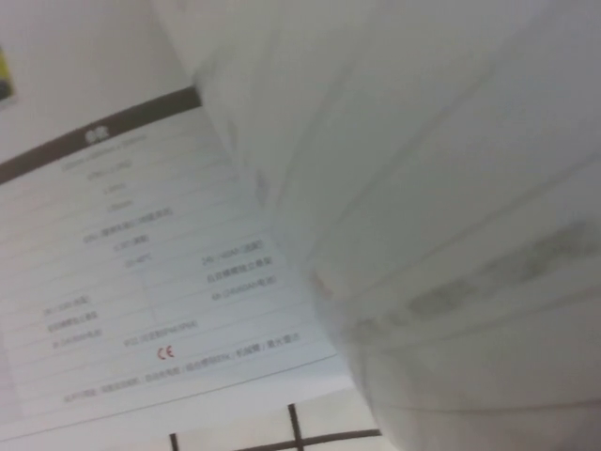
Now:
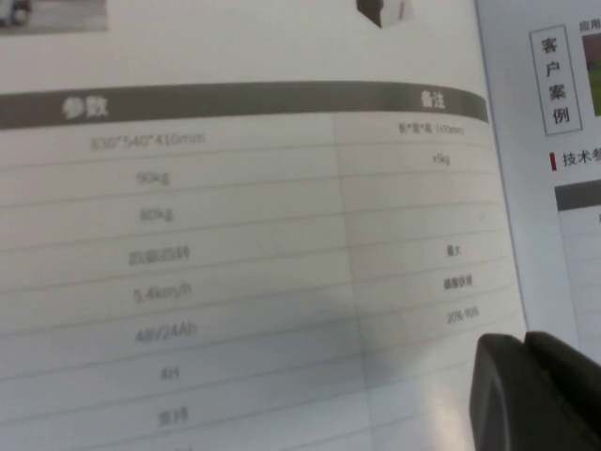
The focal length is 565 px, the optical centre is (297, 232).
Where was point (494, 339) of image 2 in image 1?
on the gripper
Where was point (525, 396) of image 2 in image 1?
on the gripper
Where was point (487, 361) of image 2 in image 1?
on the gripper
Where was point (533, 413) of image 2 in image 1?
on the gripper
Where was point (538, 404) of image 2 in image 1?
on the gripper
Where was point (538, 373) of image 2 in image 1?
on the gripper
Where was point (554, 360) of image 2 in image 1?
on the gripper
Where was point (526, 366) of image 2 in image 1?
on the gripper
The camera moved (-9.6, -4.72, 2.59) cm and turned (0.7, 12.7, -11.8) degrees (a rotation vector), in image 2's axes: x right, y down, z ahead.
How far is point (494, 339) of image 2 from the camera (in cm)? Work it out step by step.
Same point in image 1: it moves with the camera, so can't triangulate
Depth by eye: about 10.7 cm
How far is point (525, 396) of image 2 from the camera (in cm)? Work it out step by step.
Same point in image 1: it moves with the camera, so can't triangulate
Depth by eye: about 8.7 cm
